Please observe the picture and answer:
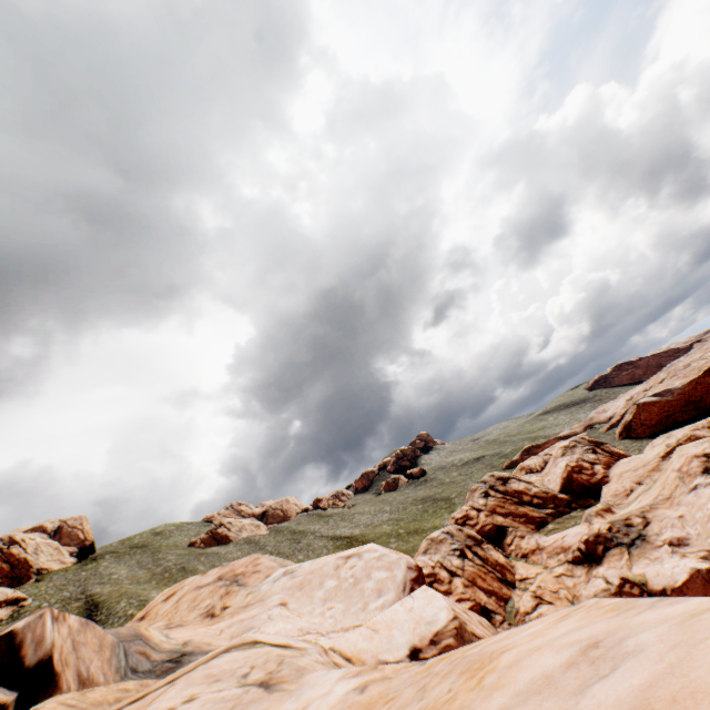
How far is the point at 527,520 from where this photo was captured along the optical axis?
46.8m

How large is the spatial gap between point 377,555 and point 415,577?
7.50 ft

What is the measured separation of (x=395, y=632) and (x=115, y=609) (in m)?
60.5

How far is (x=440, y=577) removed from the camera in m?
35.1

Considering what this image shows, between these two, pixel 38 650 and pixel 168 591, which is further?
pixel 168 591

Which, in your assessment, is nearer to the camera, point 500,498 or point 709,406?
point 500,498

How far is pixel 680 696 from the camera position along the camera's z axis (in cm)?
153

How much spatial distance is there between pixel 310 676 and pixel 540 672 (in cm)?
510

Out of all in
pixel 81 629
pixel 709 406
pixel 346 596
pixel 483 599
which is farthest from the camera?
pixel 709 406

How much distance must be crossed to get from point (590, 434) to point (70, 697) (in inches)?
3363

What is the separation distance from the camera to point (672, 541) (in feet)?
98.1

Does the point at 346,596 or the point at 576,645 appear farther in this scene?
the point at 346,596

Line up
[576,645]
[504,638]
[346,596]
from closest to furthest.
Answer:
[576,645]
[504,638]
[346,596]

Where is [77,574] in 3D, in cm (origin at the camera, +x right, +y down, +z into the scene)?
(-5568, 4390, 7112)

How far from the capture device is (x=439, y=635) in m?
10.7

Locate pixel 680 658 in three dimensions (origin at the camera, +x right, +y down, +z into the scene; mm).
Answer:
(1584, 1476, 1727)

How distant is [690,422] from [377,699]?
248ft

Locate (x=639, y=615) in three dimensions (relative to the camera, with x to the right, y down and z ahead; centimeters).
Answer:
(207, 190, 259)

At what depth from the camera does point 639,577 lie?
2873cm

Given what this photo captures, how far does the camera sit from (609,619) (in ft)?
9.32

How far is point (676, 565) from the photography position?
2664 cm

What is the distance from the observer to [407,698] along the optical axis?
161 inches

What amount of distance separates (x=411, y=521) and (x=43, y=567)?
247 ft
